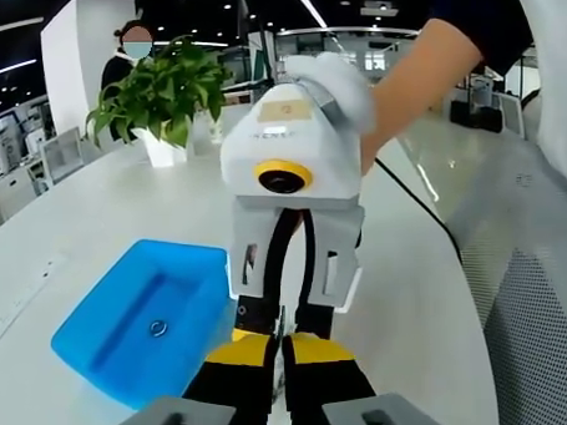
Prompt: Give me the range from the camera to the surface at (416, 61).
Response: Maybe 188 mm.

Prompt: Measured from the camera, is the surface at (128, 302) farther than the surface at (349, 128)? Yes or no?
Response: yes

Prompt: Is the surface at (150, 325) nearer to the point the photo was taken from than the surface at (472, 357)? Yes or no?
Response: no

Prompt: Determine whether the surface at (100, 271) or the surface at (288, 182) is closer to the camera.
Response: The surface at (288, 182), I think.

